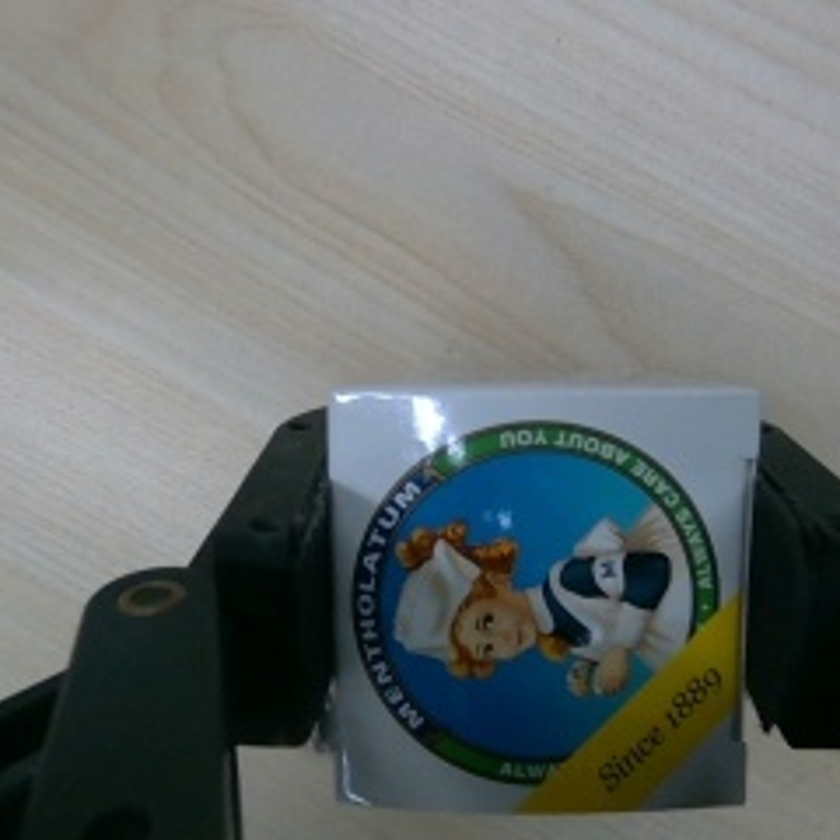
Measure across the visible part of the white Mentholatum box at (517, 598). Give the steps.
Actual size ≈ 4.4 cm
Edges: (337, 598), (740, 598)
Size in pixels = 740 − 337 = 403 px
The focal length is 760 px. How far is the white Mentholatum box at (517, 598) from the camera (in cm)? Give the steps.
Distance from the camera = focal length × actual size / size in pixels = 760 × 4.4 / 403 = 8.3 cm
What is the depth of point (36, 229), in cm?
16.3
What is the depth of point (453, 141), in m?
0.162
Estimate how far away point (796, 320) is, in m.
0.162
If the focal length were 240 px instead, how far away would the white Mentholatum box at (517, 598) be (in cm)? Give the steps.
Distance from the camera = focal length × actual size / size in pixels = 240 × 4.4 / 403 = 2.6 cm
